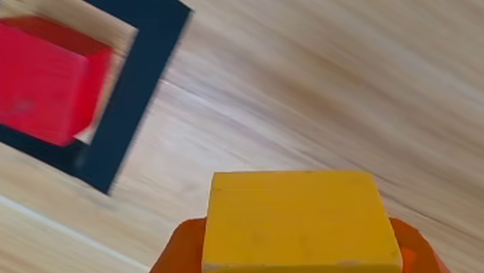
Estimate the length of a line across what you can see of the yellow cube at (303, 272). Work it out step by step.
Physical size ≈ 4.1 cm
Edge pixels: (203, 272), (400, 272)
Size in the image = 400 - 203 = 197 px
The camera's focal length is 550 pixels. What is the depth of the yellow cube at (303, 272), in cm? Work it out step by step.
Distance from the camera = focal length * physical size / size in the image = 550 * 4.1 / 197 = 11.4 cm
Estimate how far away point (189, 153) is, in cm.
27.2
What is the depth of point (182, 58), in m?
0.255
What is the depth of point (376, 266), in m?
0.113
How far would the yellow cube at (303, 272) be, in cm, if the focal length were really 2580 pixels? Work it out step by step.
Distance from the camera = focal length * physical size / size in the image = 2580 * 4.1 / 197 = 53.7 cm
